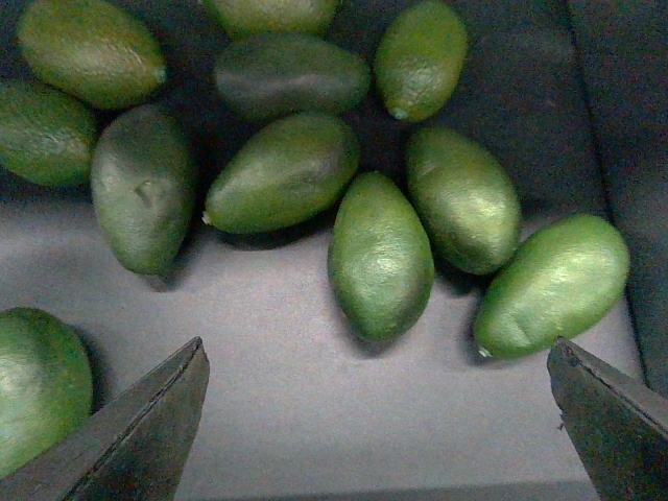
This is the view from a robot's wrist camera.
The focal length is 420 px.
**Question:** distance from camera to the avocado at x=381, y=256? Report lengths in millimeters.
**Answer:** 200mm

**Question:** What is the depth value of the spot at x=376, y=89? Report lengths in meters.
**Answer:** 0.272m

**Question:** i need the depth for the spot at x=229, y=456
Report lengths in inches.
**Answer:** 8.6in

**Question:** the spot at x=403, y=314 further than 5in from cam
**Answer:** yes

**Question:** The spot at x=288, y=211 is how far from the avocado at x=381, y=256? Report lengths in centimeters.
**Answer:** 5.5cm

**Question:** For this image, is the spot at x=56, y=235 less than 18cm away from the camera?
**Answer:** no

